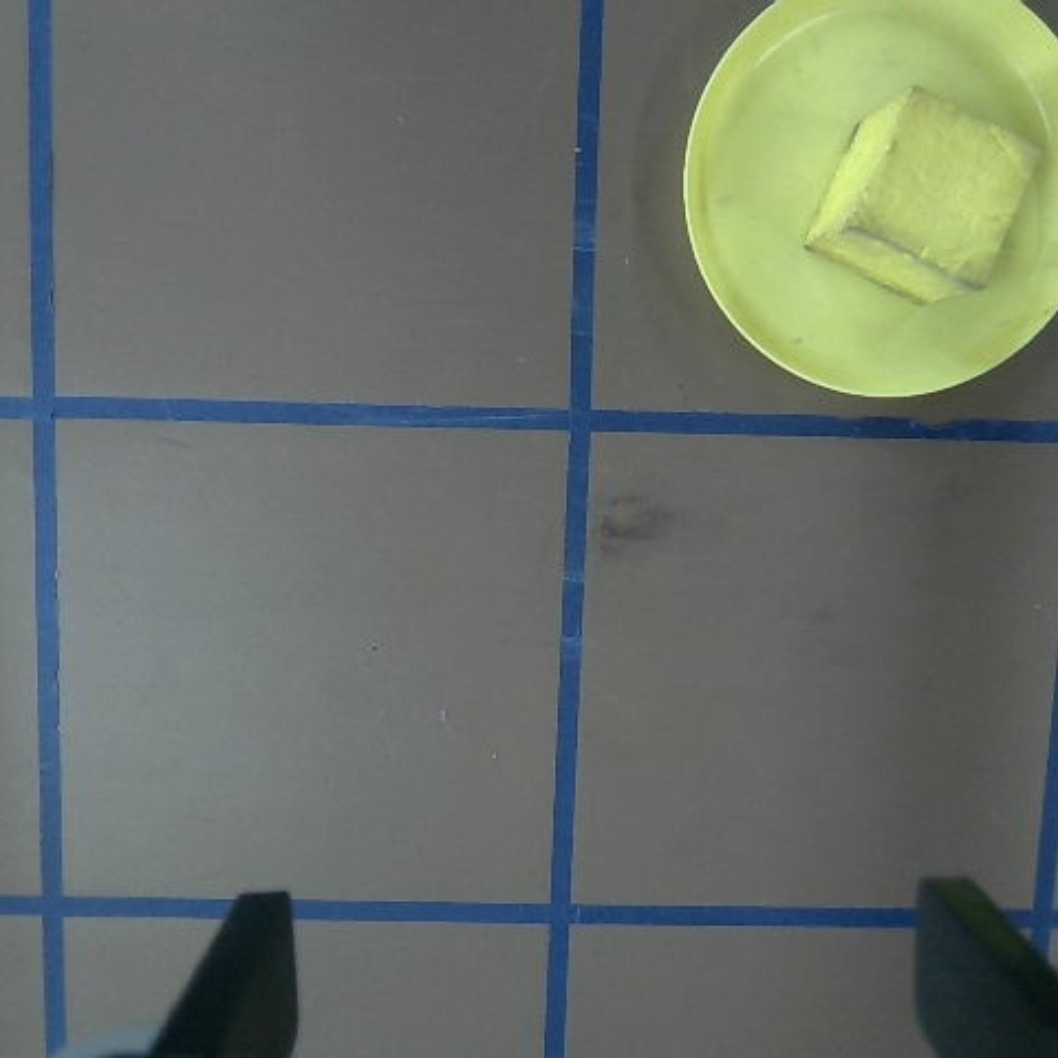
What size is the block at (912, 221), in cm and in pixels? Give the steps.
Physical size ~ 7.6 cm
Edges: (883, 285), (965, 112)
Size in the image = sqrt((965 - 883)**2 + (285 - 112)**2) = 191 px
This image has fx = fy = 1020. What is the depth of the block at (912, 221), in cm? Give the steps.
Distance = focal length * physical size / size in the image = 1020 * 7.6 / 191 = 40.6 cm
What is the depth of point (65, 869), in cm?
49.1
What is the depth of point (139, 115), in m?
0.449
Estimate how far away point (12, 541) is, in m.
0.471
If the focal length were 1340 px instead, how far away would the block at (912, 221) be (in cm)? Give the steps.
Distance = focal length * physical size / size in the image = 1340 * 7.6 / 191 = 53.3 cm
